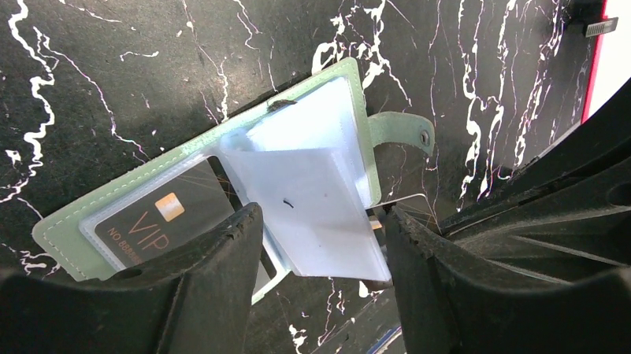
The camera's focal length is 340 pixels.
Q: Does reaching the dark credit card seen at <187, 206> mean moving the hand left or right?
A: left
